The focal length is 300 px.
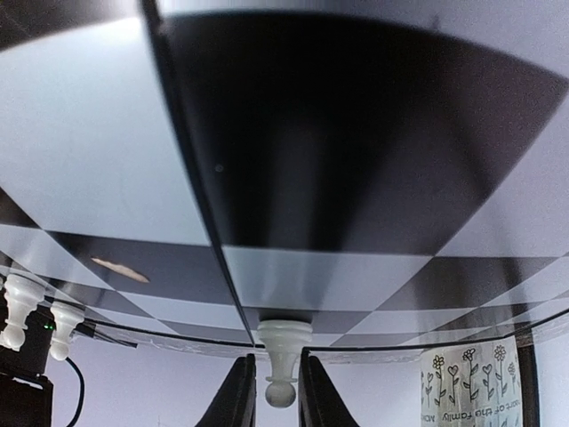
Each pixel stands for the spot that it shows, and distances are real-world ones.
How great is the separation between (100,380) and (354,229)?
530 mm

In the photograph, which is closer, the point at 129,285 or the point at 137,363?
the point at 129,285

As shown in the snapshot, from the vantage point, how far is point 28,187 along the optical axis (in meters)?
0.032

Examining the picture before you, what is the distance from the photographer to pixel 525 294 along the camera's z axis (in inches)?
2.38

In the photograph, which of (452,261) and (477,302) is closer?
(452,261)

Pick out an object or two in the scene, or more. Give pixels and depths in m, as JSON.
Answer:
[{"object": "white pawn", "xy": [283, 350], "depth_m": 0.078}]

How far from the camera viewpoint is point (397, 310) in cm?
6.8

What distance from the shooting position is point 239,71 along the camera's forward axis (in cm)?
1.8

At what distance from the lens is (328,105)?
20 mm

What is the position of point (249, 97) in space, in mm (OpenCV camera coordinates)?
(-2, -8, 20)

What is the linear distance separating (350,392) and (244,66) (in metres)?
0.471

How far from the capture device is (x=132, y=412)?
364mm

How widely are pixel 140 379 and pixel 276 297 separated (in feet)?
1.520

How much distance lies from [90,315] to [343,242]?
0.440ft

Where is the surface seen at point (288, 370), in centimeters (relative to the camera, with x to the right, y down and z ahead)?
(0.4, 4.8, 8.6)

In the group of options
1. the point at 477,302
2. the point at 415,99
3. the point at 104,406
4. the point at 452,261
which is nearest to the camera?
the point at 415,99

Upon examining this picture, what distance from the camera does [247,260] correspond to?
4.6cm

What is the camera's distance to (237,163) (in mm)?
27
